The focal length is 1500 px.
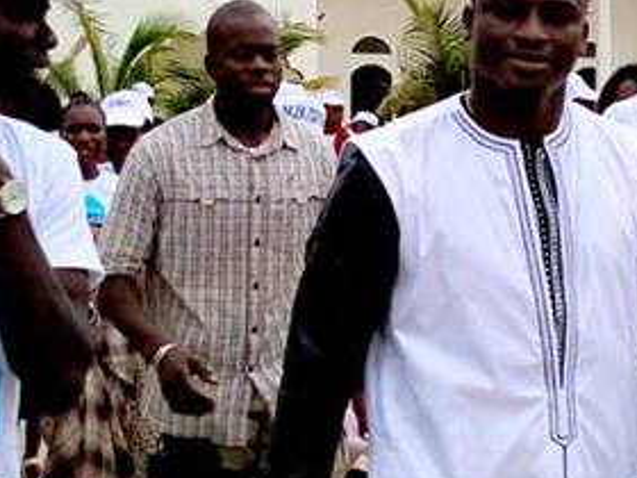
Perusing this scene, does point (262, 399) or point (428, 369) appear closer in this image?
point (428, 369)

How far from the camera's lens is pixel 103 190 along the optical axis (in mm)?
6607

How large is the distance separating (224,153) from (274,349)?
0.53m

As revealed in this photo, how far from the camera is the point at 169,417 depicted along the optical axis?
3977 millimetres

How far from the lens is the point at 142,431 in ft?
16.4

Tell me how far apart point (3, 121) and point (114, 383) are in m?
3.22

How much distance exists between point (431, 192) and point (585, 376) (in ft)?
1.19

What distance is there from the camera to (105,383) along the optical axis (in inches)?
215

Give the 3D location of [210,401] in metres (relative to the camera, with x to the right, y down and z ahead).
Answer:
(-0.26, 0.39, 3.70)

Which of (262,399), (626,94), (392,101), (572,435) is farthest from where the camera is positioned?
(392,101)

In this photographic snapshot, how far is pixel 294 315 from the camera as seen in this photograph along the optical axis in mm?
2322

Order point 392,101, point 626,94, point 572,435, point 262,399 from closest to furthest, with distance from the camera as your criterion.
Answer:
point 572,435, point 262,399, point 626,94, point 392,101

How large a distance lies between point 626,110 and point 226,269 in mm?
1107

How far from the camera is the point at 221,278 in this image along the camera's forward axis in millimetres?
3910

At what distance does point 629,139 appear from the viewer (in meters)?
2.43

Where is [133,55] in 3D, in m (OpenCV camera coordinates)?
(-2.12, -2.12, 17.53)

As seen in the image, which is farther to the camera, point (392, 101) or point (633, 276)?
point (392, 101)

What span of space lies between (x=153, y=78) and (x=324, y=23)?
615 inches

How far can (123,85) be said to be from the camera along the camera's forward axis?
17.3 m

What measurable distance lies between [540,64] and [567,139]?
14 centimetres

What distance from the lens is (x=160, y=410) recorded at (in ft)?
13.2

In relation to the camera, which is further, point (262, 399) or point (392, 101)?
point (392, 101)

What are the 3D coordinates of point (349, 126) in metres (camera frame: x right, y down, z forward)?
(0.27, -1.01, 13.43)
